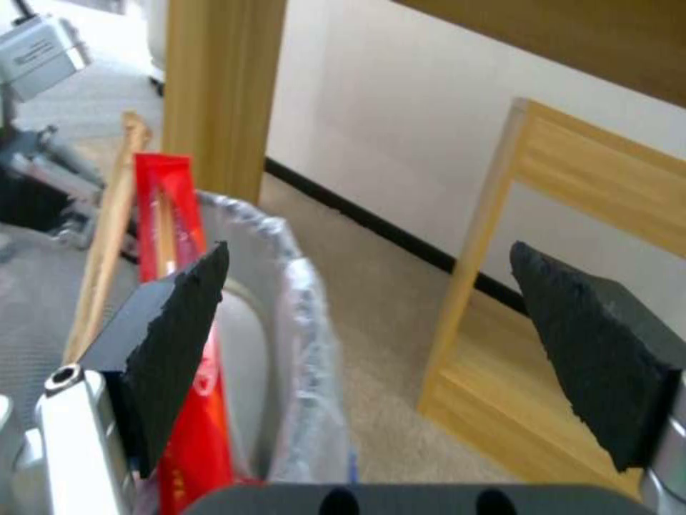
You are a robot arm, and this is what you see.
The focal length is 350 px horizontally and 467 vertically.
Is it the case that the surface at 364,34 is closer to the camera than the surface at 104,265? (yes/no) No
Is it the case that the surface at 569,339 is closer to the camera than the surface at 183,184? (yes/no) Yes
Is it the case that the surface at 435,71 is closer to the camera than the surface at 333,165? (yes/no) Yes
How far does the surface at 183,184 sit from the surface at 569,339? Answer in a sentence. The vector from the surface at 569,339 to the surface at 183,184 has a length of 8.7 inches.
Estimate the true distance between the surface at 333,165 and the surface at 364,34. Answer in a sentence. The surface at 333,165 and the surface at 364,34 are 14.5 inches apart.
is the camera less than 27 inches away from the surface at 419,267
(yes/no) No
What's the spatial distance between the surface at 104,265 and the surface at 435,71? Answer in a sentence. The Euclidean distance from the surface at 104,265 to the surface at 435,71 measures 45.0 inches.
